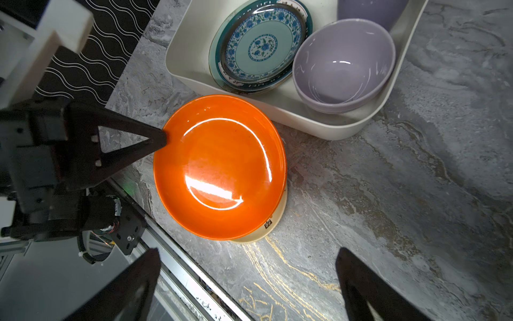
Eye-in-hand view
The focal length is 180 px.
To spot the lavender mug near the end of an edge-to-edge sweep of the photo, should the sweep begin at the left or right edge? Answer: Left
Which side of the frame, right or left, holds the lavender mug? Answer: Right
